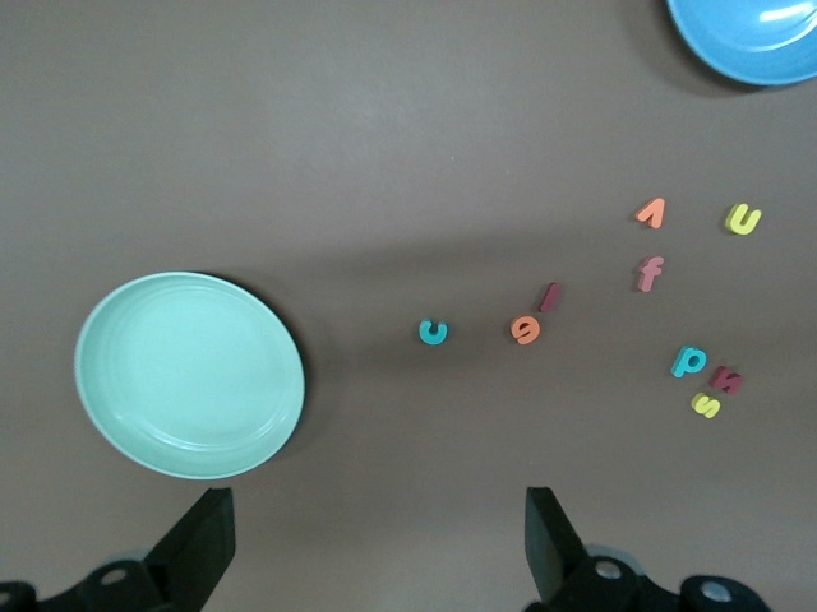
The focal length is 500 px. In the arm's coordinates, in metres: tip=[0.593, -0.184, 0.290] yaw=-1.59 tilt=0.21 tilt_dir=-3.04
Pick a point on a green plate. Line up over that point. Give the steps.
Green plate: pixel (188, 375)
Where the gripper would land: (391, 286)
Offset right in the image ≈ -0.190 m
Offset up in the image ≈ -0.077 m
Image right, in the arm's axes = (cos(yaw), sin(yaw)) = (cos(-1.59), sin(-1.59)) = (-0.019, -1.000)
Image up, in the arm's axes = (-sin(yaw), cos(yaw)) = (1.000, -0.019)
Move = offset right * image right + offset up * image up = -0.190 * (-0.019, -1.000) + (-0.077) * (1.000, -0.019) = (-0.073, 0.191) m
New position = tip + move = (0.593, -0.184) + (-0.073, 0.191) = (0.520, 0.007) m
Length of the move = sqrt((-0.073)^2 + 0.191^2) = 0.204 m
Already lined up (within 0.02 m)? 0.204 >= 0.02, so no
